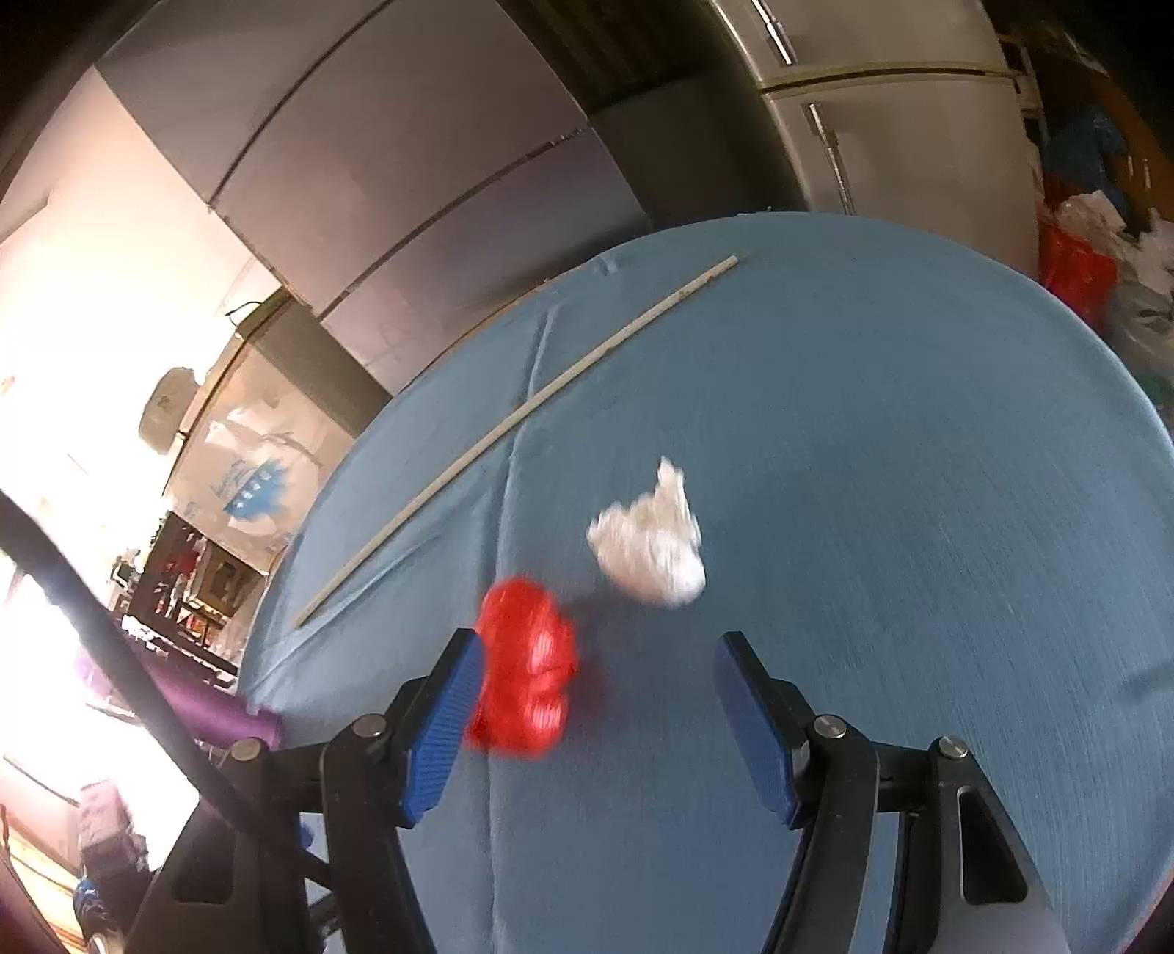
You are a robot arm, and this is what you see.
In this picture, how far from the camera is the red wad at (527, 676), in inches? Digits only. 7.0
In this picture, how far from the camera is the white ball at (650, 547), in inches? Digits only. 7.2
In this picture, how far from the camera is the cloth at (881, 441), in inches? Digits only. 7.5
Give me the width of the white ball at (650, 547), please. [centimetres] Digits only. 4.7
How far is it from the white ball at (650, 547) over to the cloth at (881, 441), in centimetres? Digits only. 13.1
